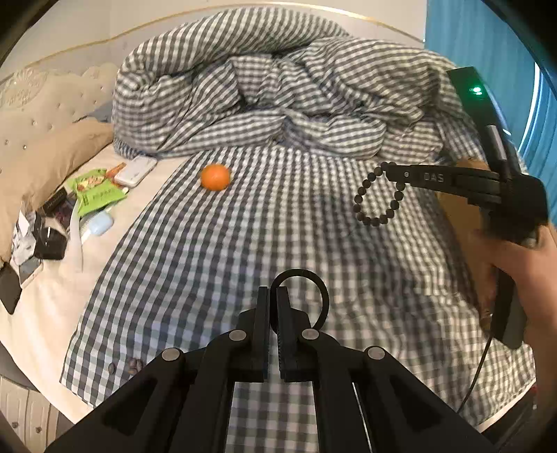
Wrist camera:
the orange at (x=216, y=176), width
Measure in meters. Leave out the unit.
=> 0.056
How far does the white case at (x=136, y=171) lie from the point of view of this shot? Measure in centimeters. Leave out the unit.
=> 39.6
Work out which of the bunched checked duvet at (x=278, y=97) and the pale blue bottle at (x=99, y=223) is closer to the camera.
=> pale blue bottle
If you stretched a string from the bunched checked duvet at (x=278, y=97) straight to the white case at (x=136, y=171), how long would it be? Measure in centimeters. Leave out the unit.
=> 36.8
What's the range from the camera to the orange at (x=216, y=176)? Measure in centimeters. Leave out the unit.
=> 36.1
